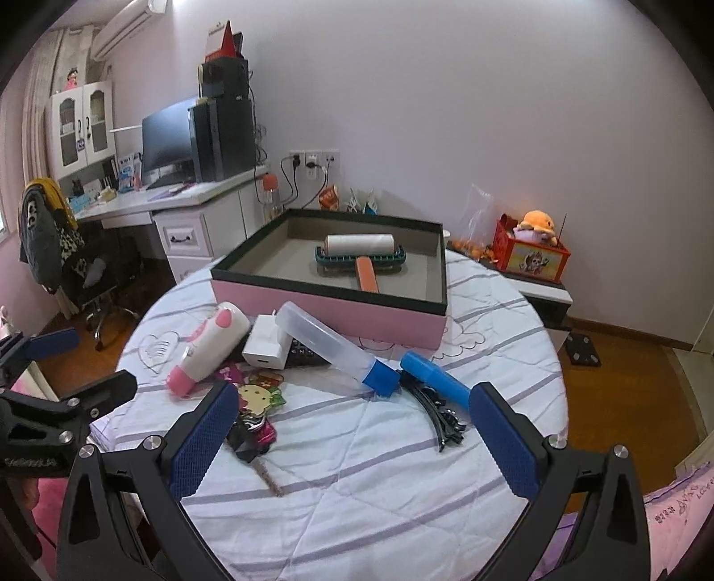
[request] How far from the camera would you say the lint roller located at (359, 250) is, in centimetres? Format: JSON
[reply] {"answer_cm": 39.4}
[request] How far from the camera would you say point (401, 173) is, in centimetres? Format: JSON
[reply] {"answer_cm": 109.7}
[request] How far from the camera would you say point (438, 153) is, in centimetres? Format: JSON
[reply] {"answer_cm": 99.8}
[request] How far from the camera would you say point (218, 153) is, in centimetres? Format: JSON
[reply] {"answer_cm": 89.3}
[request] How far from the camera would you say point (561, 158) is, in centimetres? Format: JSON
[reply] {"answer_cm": 81.2}
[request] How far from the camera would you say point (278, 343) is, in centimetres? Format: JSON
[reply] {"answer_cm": 24.5}
